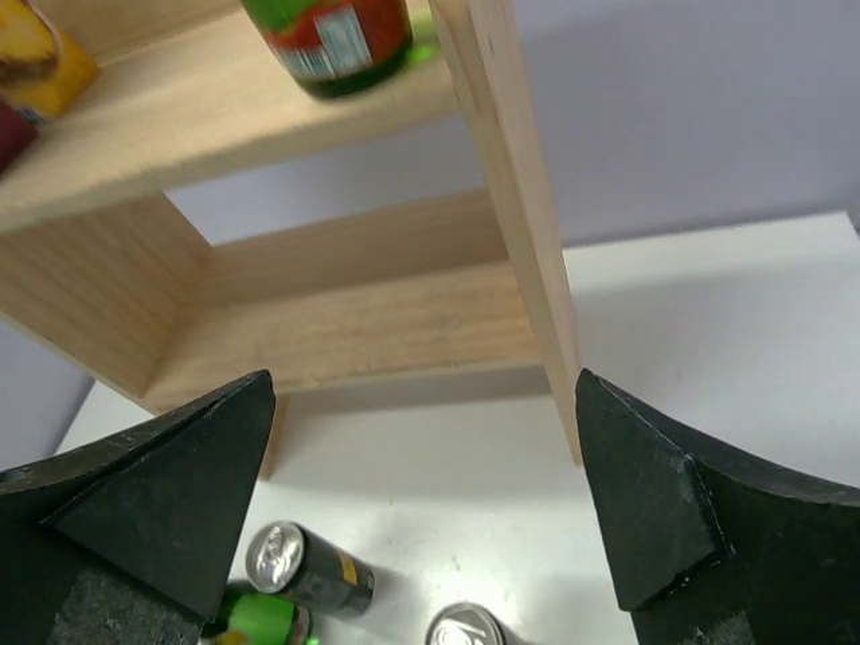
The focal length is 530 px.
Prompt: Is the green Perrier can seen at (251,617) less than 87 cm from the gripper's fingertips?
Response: Yes.

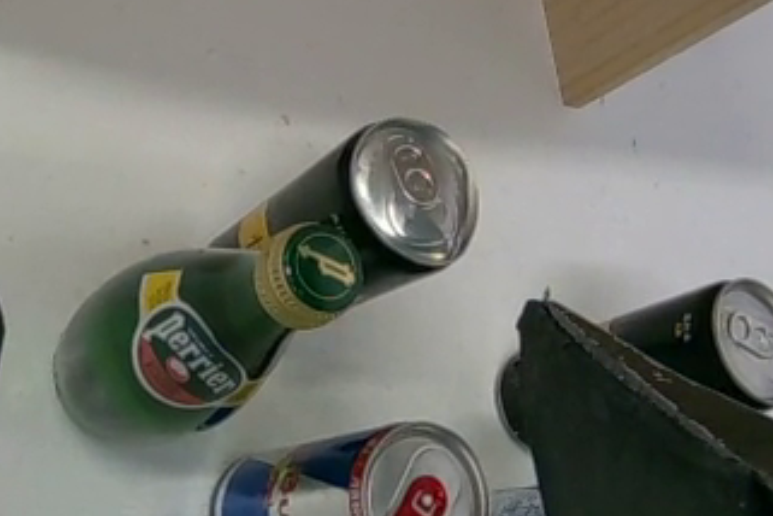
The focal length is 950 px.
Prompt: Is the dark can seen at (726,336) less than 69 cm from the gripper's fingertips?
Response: Yes.

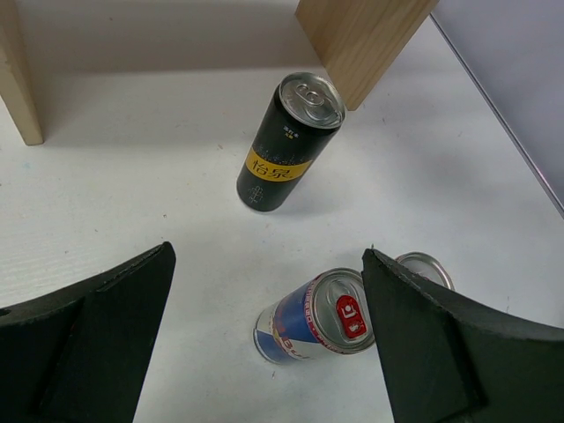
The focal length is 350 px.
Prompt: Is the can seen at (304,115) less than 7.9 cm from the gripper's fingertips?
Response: No.

